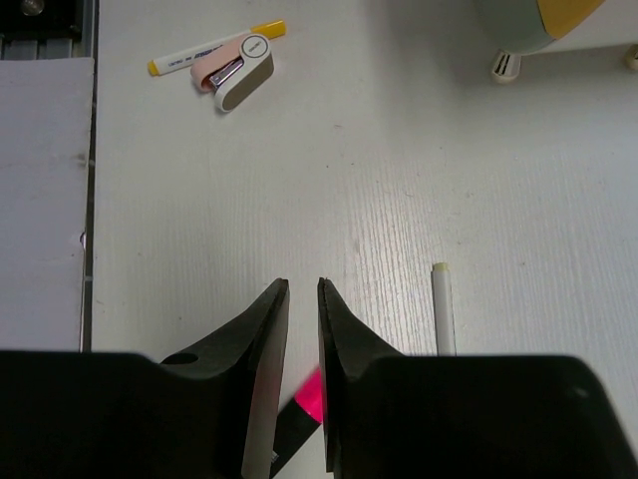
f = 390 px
find the forward offset of the yellow stick located at (199,53) from the fingertips along the approach axis
[inches]

roughly 10.2 inches

how far is the pink-capped marker located at (313,391) in front of gripper along the direction its pointing
[inches]

roughly 0.6 inches

Along the approach vector, what's the offset from the TCP to the pinkish clip located at (239,72)? [inches]

roughly 8.7 inches

For the next grasp on the pinkish clip located at (239,72), shift left or shift right?

left

How far do the fingertips need to slide left or right to match up with the white stick located at (444,310)? [inches]

right: 4.0 inches

How much lateral travel brings the tool tip in line with the yellow stick located at (199,53)? [inches]

left: 3.9 inches

